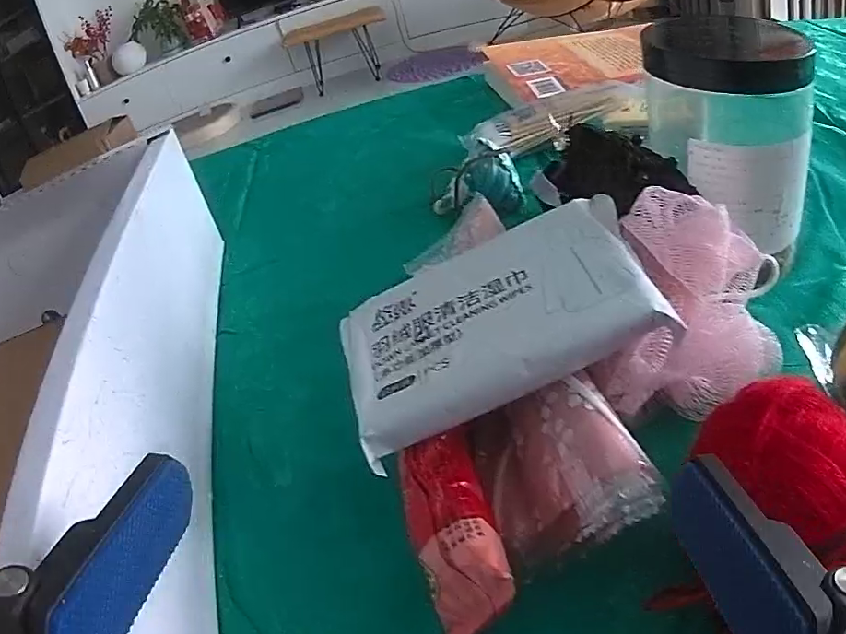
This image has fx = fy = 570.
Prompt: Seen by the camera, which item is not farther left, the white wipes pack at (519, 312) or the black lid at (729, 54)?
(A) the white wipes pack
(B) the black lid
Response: (B)

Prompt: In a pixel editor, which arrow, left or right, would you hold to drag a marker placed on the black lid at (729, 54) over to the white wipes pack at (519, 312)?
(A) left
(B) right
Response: (A)

